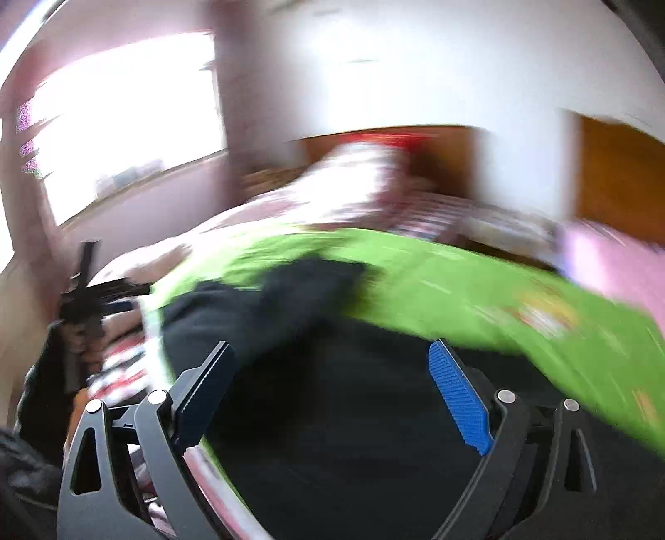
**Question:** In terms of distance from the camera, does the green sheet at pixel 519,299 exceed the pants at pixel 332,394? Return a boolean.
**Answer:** True

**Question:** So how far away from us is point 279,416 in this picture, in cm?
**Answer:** Somewhere near 23.8 cm.

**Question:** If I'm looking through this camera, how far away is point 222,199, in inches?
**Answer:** I'd say 83.4 in.

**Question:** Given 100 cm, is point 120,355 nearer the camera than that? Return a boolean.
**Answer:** True

